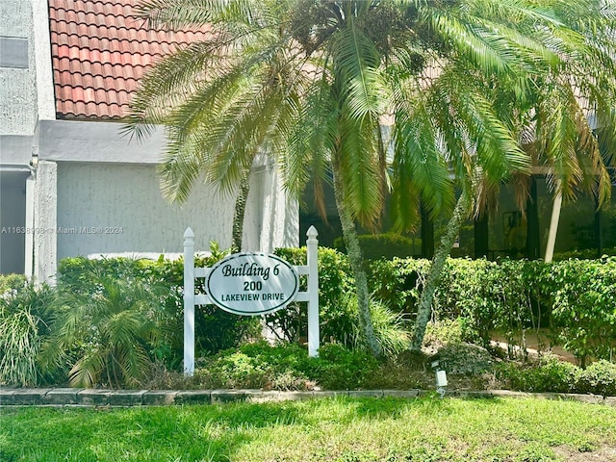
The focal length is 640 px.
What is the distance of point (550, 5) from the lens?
24.3ft

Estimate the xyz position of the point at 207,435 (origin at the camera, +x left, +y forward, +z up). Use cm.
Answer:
(86, 548, -176)

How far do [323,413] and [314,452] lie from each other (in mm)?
1040

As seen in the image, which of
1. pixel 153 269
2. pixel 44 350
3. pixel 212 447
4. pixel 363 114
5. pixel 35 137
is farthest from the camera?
pixel 35 137

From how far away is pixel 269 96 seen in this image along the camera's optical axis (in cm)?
776

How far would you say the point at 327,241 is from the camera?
12.3 metres

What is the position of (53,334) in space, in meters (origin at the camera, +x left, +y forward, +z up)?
(3.01, 7.57, -1.22)

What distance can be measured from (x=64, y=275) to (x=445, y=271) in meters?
5.52

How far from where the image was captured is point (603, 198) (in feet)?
30.1

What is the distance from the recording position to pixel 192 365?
7766mm

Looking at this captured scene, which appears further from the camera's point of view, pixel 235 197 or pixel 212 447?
pixel 235 197

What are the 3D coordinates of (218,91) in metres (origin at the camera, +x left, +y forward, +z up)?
(1.09, 7.86, 1.71)

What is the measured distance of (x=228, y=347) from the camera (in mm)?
8867

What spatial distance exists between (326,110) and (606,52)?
3.63 m

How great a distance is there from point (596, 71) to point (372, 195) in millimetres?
3428

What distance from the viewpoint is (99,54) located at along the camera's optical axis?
1167 centimetres

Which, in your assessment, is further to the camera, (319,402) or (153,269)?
(153,269)

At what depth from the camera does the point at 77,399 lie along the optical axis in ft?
22.9

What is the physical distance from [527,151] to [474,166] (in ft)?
7.90

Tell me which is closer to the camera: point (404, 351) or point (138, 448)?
point (138, 448)

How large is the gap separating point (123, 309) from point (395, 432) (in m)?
3.81

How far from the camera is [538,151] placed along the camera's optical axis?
927 centimetres

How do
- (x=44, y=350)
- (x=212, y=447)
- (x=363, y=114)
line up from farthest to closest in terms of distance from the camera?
(x=44, y=350) > (x=363, y=114) > (x=212, y=447)
